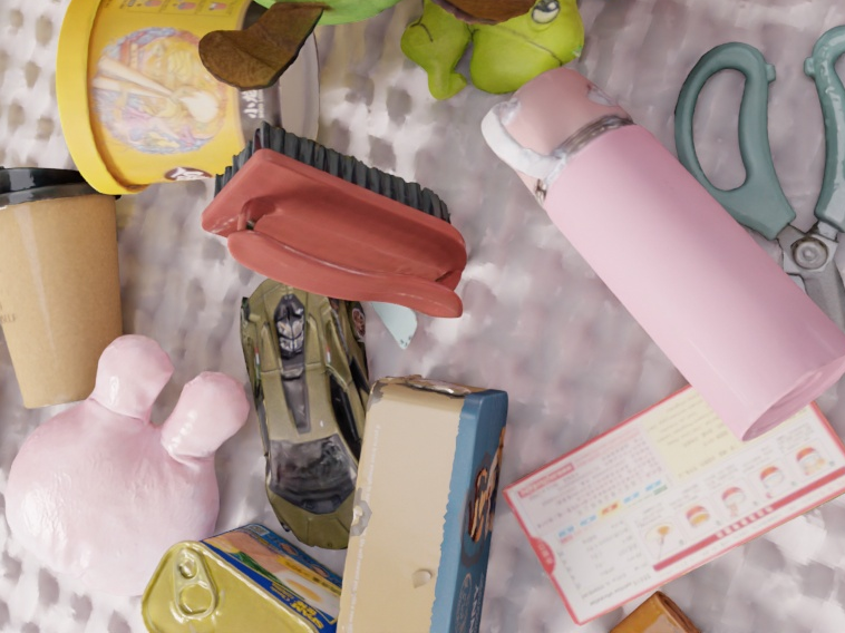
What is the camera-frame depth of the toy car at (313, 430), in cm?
57.4
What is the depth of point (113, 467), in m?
0.56
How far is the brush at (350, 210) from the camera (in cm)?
52.8
